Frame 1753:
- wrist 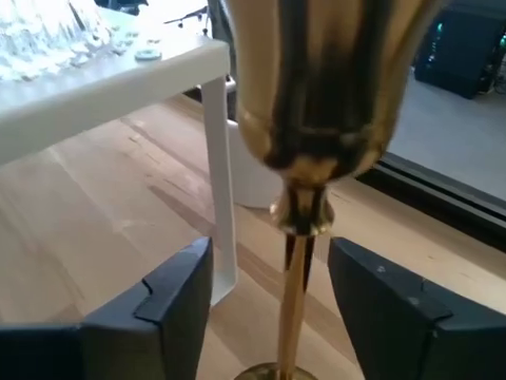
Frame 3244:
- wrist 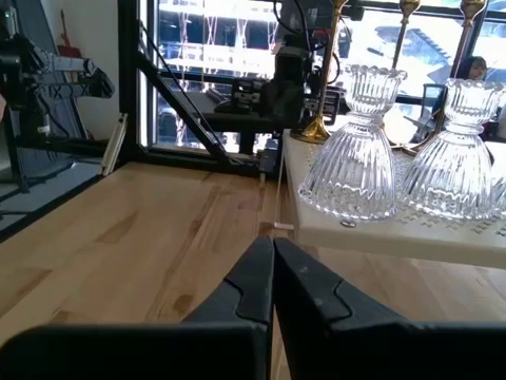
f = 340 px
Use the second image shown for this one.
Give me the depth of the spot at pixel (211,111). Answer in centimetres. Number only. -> 113.7
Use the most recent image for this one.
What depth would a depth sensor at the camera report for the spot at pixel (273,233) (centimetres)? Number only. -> 52.2
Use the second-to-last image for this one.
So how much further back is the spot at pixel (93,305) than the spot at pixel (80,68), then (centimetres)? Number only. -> 10.3
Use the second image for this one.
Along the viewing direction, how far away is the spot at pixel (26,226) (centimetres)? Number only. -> 45.6
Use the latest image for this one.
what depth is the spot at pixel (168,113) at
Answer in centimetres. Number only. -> 80.9
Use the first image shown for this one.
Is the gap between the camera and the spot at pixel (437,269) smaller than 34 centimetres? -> Yes
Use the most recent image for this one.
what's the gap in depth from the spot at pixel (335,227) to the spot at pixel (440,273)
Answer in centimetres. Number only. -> 25.8
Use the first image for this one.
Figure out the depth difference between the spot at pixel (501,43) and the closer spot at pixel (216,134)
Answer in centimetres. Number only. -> 184.1
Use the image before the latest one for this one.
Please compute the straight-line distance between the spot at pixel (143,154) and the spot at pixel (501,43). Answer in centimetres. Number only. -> 242.4
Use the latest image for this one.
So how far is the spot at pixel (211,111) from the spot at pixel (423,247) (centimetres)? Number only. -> 101.2
